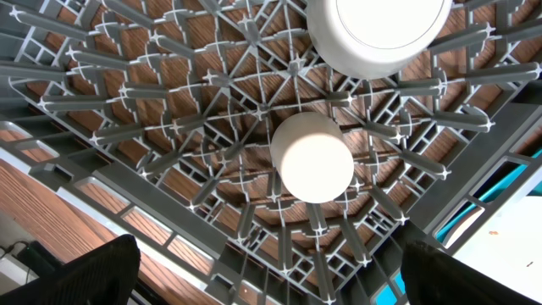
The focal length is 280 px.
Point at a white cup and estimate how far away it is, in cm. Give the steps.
Position in the image: (371, 34)
Endpoints: (312, 39), (433, 39)
Span in pixels = 433 - 312 = 121 px
Real span ~ 10.0 cm
Distance from the camera = focal length * real span / span in pixels = 280 * 10.0 / 121 = 23.1 cm
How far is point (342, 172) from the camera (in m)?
0.212
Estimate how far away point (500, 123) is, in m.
0.284
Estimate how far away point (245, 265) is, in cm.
32.0
